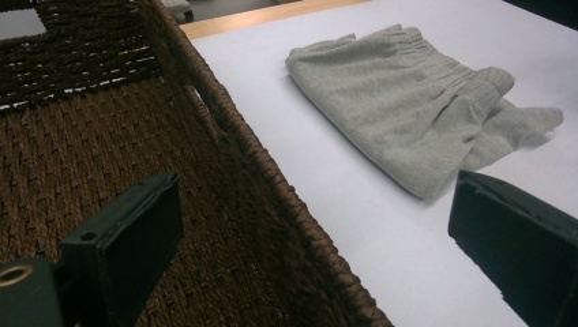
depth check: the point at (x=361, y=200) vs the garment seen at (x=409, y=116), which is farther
The farther one is the garment seen at (x=409, y=116).
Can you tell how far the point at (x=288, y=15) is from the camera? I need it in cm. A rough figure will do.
Its depth is about 52cm.
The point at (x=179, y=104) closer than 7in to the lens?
No.
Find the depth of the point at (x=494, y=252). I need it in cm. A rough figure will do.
It's 8cm away.
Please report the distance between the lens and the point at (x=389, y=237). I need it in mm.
Estimated at 227mm.
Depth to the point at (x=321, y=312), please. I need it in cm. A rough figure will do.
The camera is 11cm from the point at (x=321, y=312).
